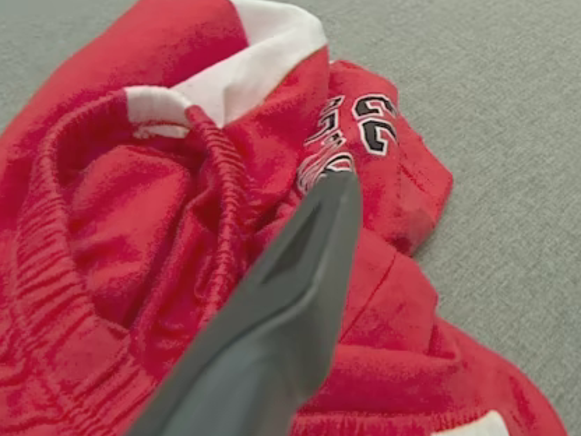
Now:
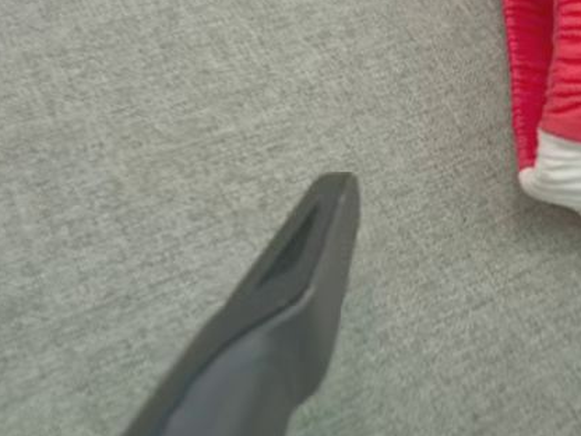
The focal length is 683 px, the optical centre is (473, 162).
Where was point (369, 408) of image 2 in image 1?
out of view
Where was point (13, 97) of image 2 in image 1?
out of view
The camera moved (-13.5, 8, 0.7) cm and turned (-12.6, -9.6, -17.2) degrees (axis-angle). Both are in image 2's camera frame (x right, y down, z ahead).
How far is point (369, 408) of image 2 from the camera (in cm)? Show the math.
Match in image 1: out of view, so can't triangulate
Depth ≈ 11.6 cm
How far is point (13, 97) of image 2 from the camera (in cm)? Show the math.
Match in image 1: out of view, so can't triangulate
Depth ≈ 12.8 cm
